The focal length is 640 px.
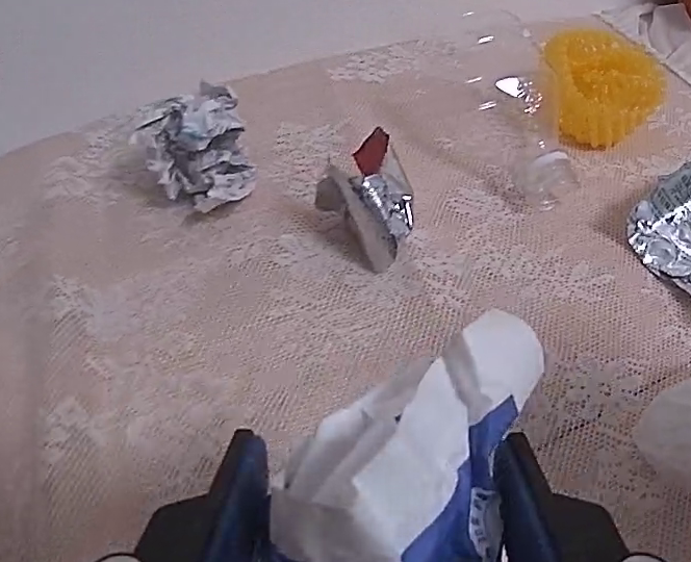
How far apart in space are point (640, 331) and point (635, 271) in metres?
0.038

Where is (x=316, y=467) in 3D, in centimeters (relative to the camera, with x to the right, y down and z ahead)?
(-0.5, 3.1, 10.4)

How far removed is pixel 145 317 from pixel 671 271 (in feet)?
0.823

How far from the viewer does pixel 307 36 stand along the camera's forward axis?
0.399 metres

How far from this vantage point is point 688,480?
214 mm

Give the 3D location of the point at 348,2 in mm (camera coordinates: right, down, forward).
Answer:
(0, -182, 392)

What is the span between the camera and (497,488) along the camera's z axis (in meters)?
0.110

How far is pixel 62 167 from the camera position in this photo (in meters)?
0.343

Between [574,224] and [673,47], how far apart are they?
0.814 ft

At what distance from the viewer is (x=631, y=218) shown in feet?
0.968

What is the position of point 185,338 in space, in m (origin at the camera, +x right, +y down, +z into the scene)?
(-0.068, 0.024, 0.268)

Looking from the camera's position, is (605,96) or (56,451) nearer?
(56,451)

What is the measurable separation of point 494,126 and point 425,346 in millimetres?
165

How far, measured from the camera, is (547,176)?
30.7cm

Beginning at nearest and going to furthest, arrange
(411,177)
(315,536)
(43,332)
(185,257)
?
(315,536), (43,332), (185,257), (411,177)

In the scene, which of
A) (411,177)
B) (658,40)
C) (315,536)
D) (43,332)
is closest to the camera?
(315,536)

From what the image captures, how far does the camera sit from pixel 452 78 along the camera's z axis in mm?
400

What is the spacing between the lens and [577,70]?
1.141 ft

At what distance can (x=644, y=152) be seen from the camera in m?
0.356

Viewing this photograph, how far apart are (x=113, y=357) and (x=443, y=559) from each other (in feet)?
0.658

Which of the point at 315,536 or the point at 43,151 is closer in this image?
the point at 315,536

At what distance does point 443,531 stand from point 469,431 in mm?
23

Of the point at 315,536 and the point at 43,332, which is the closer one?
the point at 315,536
